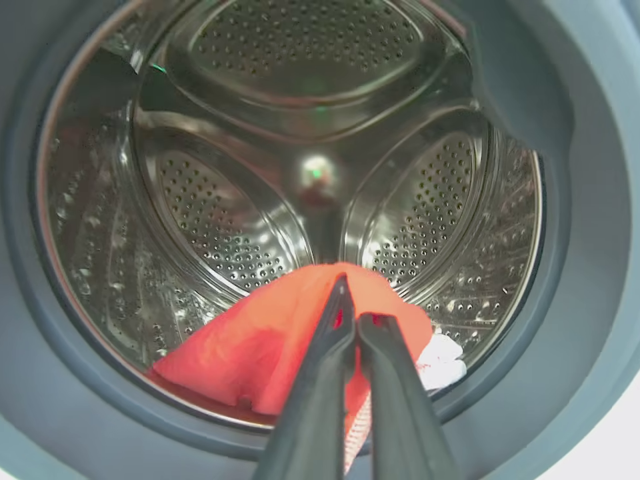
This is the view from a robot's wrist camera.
line length the surface at <575, 452> to the surface at <496, 451>: 5 cm
farther item, the surface at <575, 452> vs the surface at <496, 451>: the surface at <496, 451>
farther of the surface at <525, 424> and the surface at <635, 351>: the surface at <525, 424>
camera-to-surface at <584, 399> distance: 15 cm
